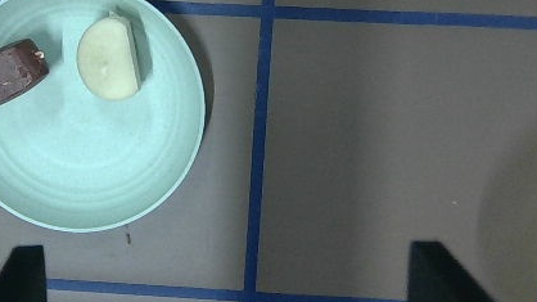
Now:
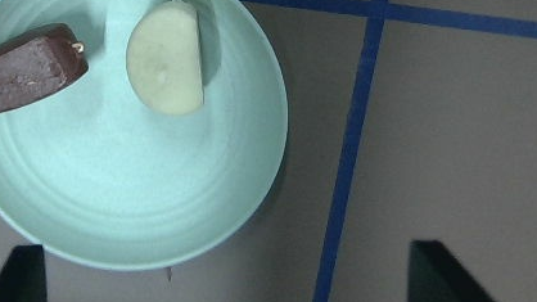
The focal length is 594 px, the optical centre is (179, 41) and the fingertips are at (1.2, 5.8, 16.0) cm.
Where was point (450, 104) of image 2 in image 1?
[331, 79]
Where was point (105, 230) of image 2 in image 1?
[73, 204]
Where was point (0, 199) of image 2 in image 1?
out of view
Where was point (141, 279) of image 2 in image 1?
[104, 238]
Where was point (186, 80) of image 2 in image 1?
[123, 71]
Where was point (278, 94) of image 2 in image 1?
[195, 80]
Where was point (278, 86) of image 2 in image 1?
[194, 74]
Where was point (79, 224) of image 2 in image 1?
[51, 200]
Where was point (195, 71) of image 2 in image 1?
[129, 64]
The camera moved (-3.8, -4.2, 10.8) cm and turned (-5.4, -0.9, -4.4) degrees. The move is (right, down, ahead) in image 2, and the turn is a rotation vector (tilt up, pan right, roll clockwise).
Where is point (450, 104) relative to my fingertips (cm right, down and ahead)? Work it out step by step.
Same point in image 1: (331, 79)
Lens distortion: small
With the camera's turn undone = (331, 79) rotated by (5.4, 0.9, 4.4) degrees = (339, 35)
Shift in x = 339 - 450 = -111 px
Pixels from centre = 339 - 179 = 160 px
Depth = (focal length · move right - pixels from centre · move ahead) / shift = (594 · (-3.8) - 160 · 10.8) / (-111) = (-2257.2 - 1728) / (-111) = -3985.2 / (-111) = 35.9 cm
Right of the camera = (x - centre x) · depth / focal length = (450 - 179) · 35.9 / 594 = 16.4 cm
Down from the camera = (y - centre y) · depth / focal length = (104 - 41) · 35.9 / 594 = 3.8 cm
Offset = (right, down, depth) - fingertips = (16.4, 3.8, 35.9) - (1.2, 5.8, 16.0) = (15.2, -2.0, 19.9) cm
Would closing now pinch that exact spot? no
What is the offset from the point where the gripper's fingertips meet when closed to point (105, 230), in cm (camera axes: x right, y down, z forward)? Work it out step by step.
Same point in image 1: (73, 204)
Lens distortion: small
With the camera's turn undone = (73, 204) rotated by (5.4, 0.9, 4.4) degrees = (75, 137)
Shift in y = 137 - 230 = -93 px
Pixels from centre = 137 - 41 = 96 px
Depth = (focal length · move down - pixels from centre · move ahead) / shift = (594 · (-4.2) - 96 · 10.8) / (-93) = (-2494.8 - 1036.8) / (-93) = -3531.6 / (-93) = 38.0 cm
Right of the camera = (x - centre x) · depth / focal length = (105 - 179) · 38.0 / 594 = -4.7 cm
Down from the camera = (y - centre y) · depth / focal length = (230 - 41) · 38.0 / 594 = 12.1 cm
Offset = (right, down, depth) - fingertips = (-4.7, 12.1, 38.0) - (1.2, 5.8, 16.0) = (-5.9, 6.3, 22.0) cm
Would closing now pinch that exact spot? no
